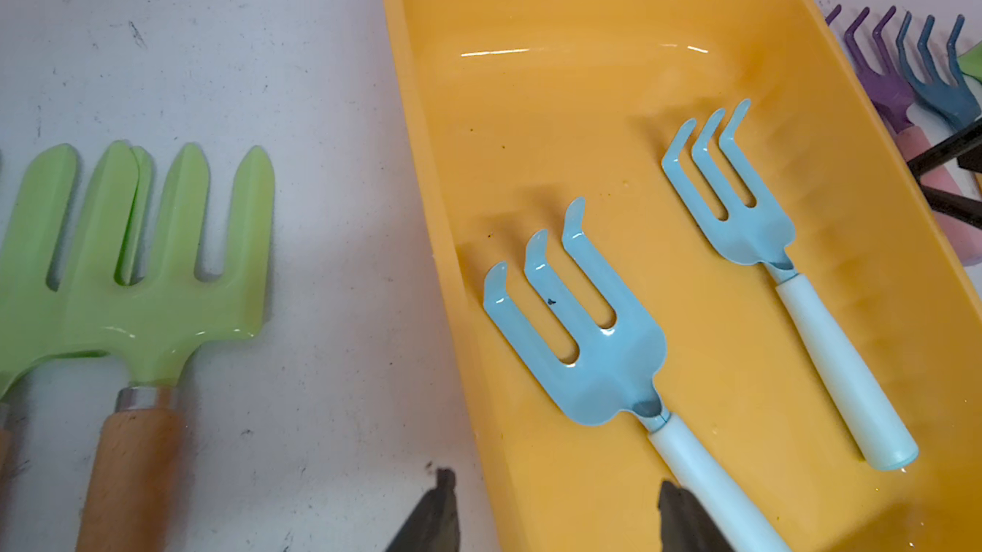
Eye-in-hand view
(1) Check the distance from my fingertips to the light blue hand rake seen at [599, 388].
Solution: About 5.6 inches
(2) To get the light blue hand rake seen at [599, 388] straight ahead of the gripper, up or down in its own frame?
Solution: Down
